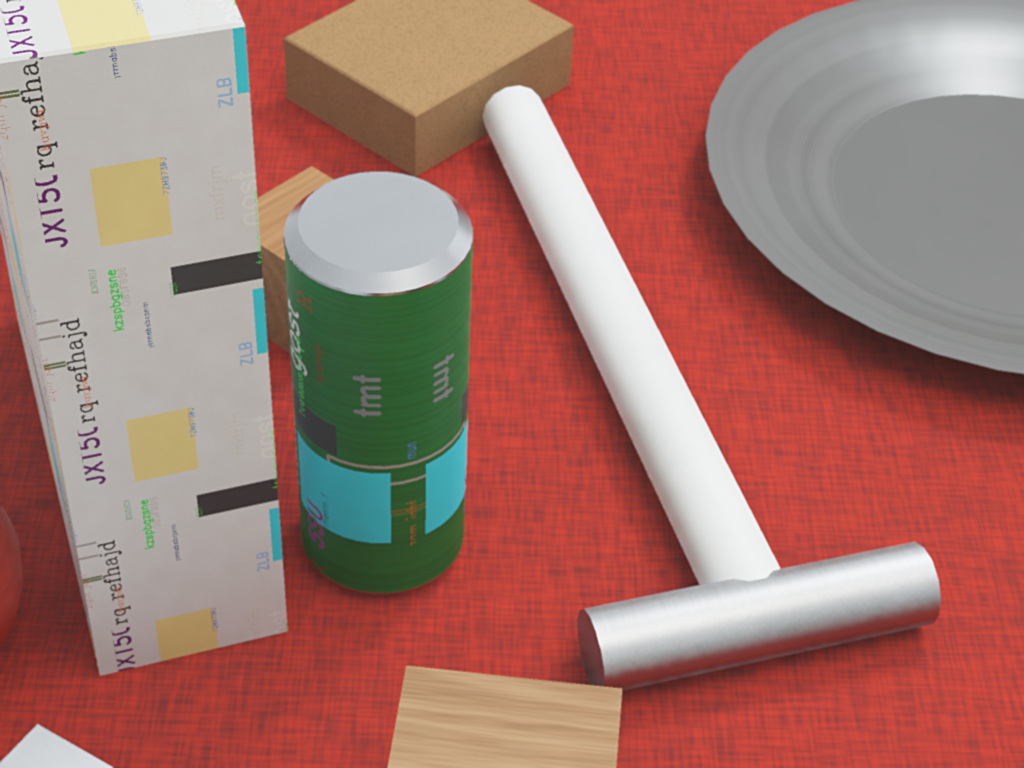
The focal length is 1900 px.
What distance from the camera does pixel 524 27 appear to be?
79.1 centimetres

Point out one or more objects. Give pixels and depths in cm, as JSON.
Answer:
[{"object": "can", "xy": [380, 377], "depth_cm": 53.6}, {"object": "box", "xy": [423, 70], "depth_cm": 76.6}]

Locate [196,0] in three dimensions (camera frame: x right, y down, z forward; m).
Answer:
(-0.074, -0.090, 0.447)

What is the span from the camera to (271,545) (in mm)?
564

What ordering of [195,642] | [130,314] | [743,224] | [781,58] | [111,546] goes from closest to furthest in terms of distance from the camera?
[130,314] → [111,546] → [195,642] → [743,224] → [781,58]

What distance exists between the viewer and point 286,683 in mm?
579

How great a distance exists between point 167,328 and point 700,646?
18.9cm

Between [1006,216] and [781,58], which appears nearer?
[1006,216]

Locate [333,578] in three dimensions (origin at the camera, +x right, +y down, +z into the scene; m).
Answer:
(-0.057, 0.062, 0.602)

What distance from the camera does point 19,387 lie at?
26.34 inches

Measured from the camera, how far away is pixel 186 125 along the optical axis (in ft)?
1.489

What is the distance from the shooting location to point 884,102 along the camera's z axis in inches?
31.76

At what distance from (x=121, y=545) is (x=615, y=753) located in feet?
0.510

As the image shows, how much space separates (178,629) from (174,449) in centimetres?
7.6

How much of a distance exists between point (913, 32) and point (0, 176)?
45.1 centimetres

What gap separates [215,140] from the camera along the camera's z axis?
18.09 inches

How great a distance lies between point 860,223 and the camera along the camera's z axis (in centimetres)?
74.8

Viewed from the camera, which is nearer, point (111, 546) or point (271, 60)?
point (111, 546)
